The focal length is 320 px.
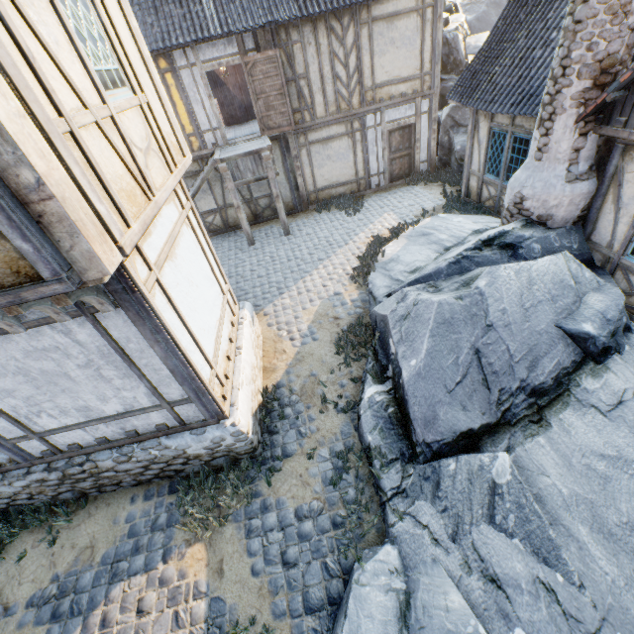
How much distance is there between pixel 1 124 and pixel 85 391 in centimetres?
333

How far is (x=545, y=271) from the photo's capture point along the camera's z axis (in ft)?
18.5

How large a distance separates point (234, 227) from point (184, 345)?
995 cm

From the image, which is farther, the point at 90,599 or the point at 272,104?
the point at 272,104

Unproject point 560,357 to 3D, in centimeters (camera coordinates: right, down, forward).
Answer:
(398, 66, 519)

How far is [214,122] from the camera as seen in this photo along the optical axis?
35.6 ft

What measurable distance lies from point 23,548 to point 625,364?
1031cm

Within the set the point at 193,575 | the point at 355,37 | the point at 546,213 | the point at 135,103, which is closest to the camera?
the point at 135,103

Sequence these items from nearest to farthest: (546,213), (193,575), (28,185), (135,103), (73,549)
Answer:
(28,185), (135,103), (193,575), (73,549), (546,213)

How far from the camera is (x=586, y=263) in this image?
253 inches

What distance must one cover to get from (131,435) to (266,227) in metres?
9.69

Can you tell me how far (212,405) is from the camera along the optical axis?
4.74 metres

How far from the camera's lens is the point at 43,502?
5445 mm

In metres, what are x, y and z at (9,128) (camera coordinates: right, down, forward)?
(-1.95, -1.20, 2.01)

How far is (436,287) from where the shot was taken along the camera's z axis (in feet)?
19.7

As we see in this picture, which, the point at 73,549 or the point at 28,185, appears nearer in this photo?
the point at 28,185

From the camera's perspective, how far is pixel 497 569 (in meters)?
3.63

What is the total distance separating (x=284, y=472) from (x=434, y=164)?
1333cm

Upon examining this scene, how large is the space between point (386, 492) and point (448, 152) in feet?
46.1

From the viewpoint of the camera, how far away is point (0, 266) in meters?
2.44

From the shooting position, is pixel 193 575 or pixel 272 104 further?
pixel 272 104

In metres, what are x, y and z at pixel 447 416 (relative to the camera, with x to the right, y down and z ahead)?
(1.97, 1.50, 4.79)

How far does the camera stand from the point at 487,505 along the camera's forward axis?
4035 millimetres
